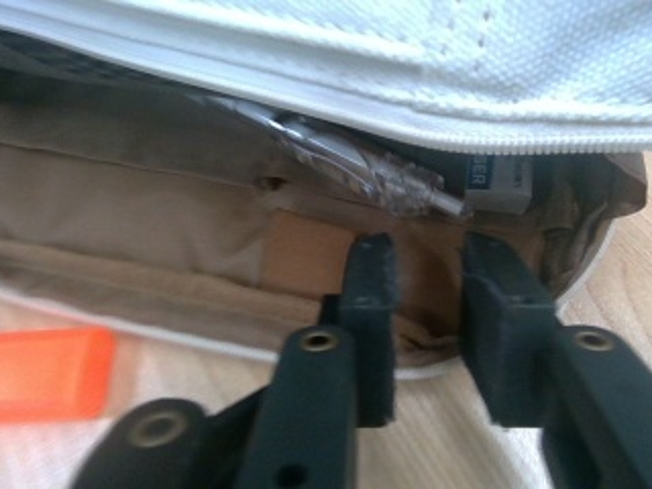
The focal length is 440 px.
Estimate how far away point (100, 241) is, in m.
0.141
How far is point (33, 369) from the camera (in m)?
0.114
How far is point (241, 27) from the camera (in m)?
0.074
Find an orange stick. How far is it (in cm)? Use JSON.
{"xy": [29, 371], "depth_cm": 11.3}
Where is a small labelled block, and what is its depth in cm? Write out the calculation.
Pixel: (498, 174)
Edges: (467, 184), (530, 184)
Span in the image = 530 - 467 = 63 px
Real span ≈ 1.8 cm
Depth = focal length * real span / span in the image = 440 * 1.8 / 63 = 12.6 cm
